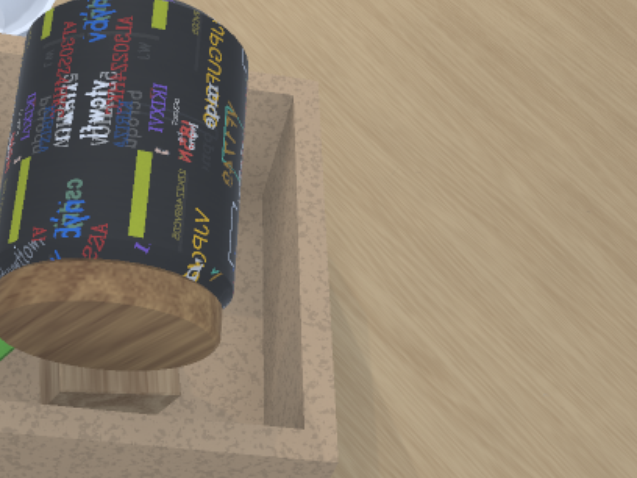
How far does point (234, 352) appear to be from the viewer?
521 mm

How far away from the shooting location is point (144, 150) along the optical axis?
0.388 meters

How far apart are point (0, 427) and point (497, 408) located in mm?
244

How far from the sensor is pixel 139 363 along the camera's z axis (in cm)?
43.0

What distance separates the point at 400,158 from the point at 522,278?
3.74 inches

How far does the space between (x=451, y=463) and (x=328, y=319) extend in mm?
107

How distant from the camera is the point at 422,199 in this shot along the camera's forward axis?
2.016ft

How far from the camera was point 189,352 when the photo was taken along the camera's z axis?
41.6 cm

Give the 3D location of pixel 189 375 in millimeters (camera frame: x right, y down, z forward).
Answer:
(-57, 61, 507)

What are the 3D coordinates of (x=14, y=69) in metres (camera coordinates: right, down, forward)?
(-0.138, -0.077, 0.511)

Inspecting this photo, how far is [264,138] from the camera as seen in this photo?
1.812 ft

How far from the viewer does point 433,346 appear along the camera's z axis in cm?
55.5

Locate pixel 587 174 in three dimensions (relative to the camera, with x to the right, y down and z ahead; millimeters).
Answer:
(155, -37, 659)

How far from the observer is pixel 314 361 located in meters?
0.440

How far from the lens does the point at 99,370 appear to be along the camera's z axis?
0.445 metres
